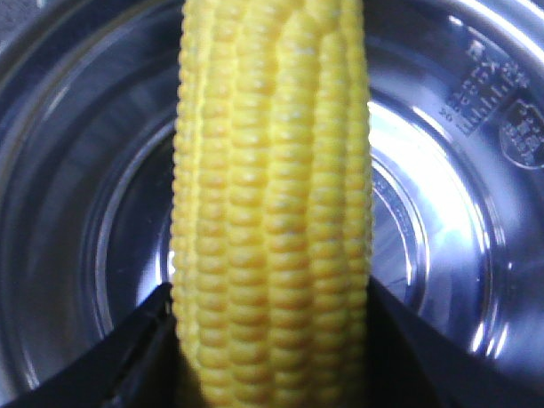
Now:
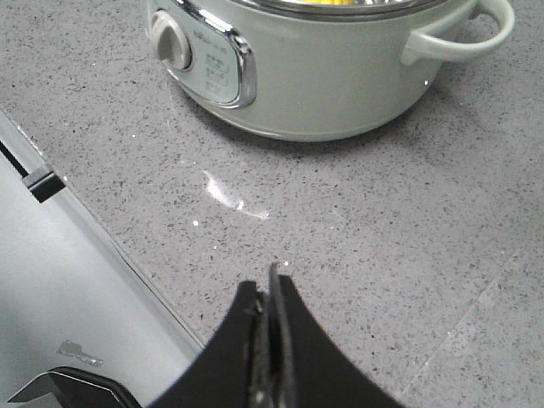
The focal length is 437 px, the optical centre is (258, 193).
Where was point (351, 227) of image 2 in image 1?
out of view
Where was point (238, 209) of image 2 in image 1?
out of view
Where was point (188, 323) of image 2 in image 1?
out of view
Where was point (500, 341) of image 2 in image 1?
out of view
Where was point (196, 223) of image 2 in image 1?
out of view
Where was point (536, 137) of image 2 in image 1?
out of view
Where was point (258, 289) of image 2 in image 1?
on the gripper
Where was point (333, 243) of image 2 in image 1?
out of view
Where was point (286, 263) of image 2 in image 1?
out of view
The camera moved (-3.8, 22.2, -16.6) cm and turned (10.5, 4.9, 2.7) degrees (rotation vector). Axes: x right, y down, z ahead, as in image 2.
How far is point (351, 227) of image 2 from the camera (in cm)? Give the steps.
In image 1: out of view, so can't triangulate
Estimated depth ≈ 32.8 cm
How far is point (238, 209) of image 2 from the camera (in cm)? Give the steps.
In image 1: out of view, so can't triangulate
Estimated depth ≈ 33.0 cm
